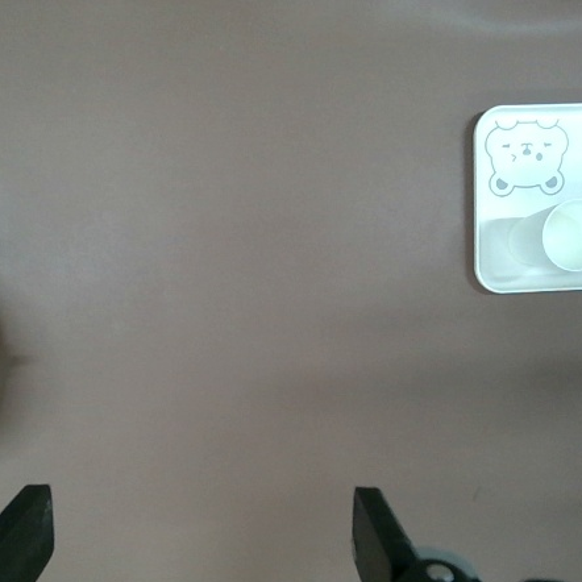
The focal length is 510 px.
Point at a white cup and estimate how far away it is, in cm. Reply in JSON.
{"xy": [565, 236], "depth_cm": 53.0}
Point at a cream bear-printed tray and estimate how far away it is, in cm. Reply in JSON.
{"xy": [541, 157], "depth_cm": 61.2}
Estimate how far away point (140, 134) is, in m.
0.593
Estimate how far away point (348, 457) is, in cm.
63.6
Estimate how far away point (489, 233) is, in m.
0.616
